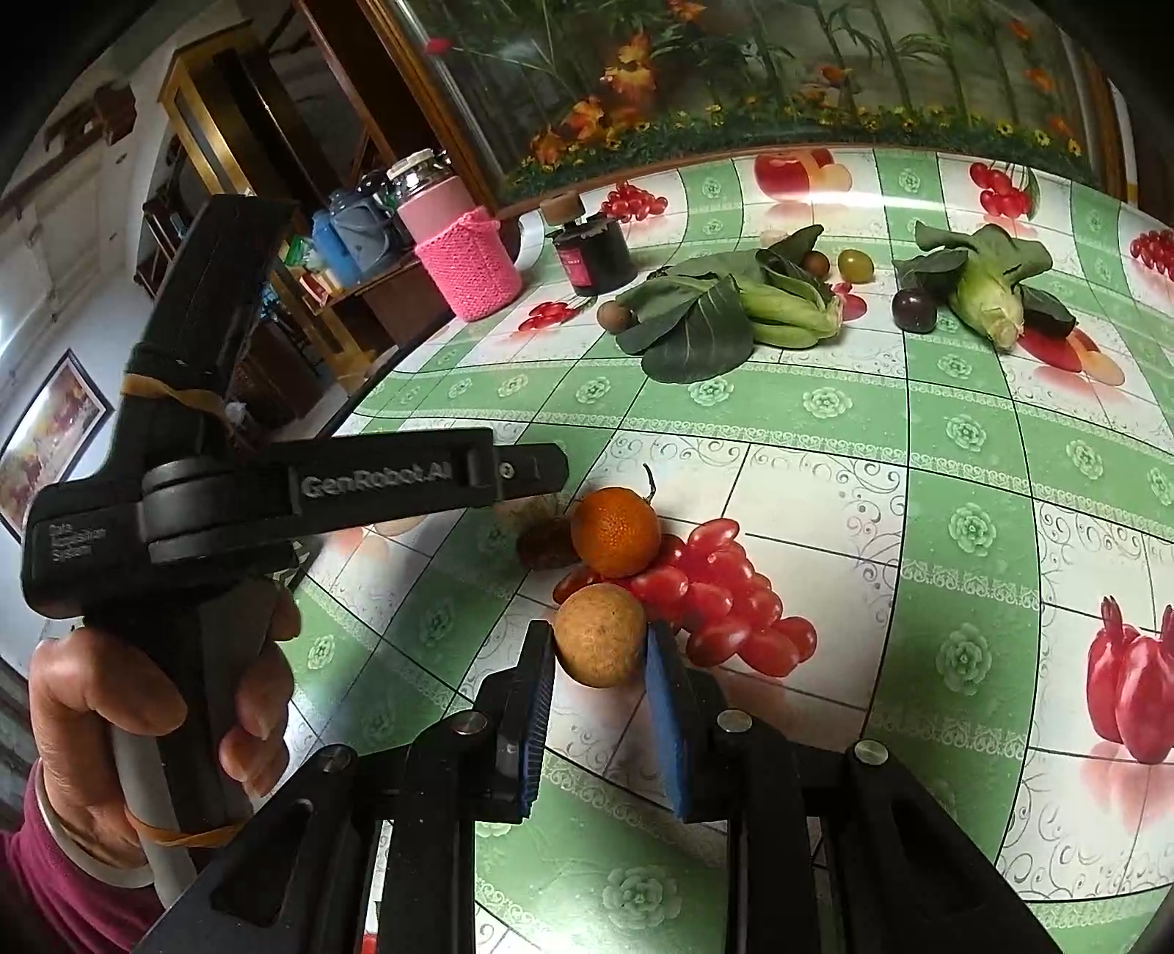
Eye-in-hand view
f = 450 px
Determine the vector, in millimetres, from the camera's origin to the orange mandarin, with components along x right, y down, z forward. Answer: 8, 3, 146
